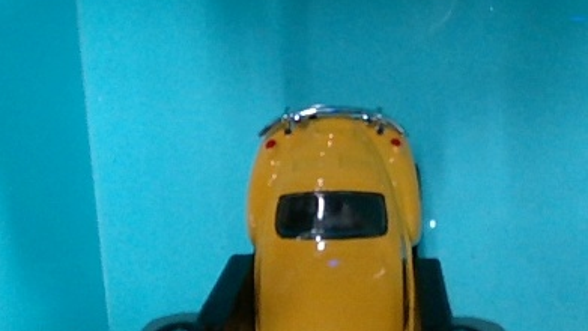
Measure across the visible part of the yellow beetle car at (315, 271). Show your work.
True size ≈ 3.9 cm
Edge pixels: (254, 271), (412, 271)
Size in the image = 412 - 254 = 158 px
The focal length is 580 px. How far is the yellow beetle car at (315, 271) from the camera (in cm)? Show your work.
Distance = focal length * true size / size in the image = 580 * 3.9 / 158 = 14.3 cm
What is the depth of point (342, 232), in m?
0.142
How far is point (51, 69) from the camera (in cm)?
23.3
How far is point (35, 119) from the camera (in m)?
0.227
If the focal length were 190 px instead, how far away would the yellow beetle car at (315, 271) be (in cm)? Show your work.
Distance = focal length * true size / size in the image = 190 * 3.9 / 158 = 4.7 cm
